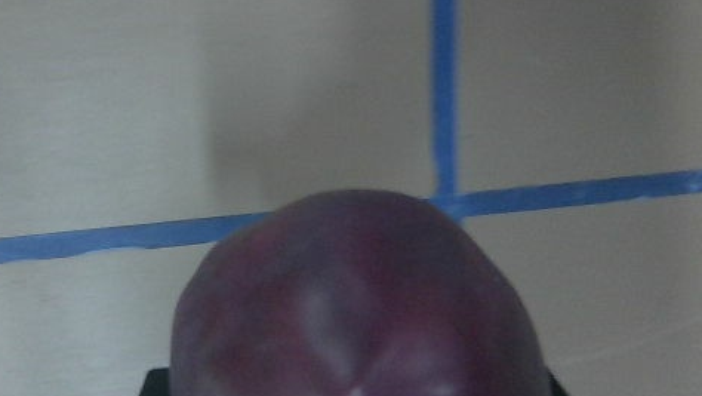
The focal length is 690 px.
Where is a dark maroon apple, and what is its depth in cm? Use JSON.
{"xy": [357, 361], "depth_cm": 12.1}
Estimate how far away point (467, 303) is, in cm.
13.1
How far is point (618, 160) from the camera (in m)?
0.280
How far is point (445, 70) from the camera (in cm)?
26.8
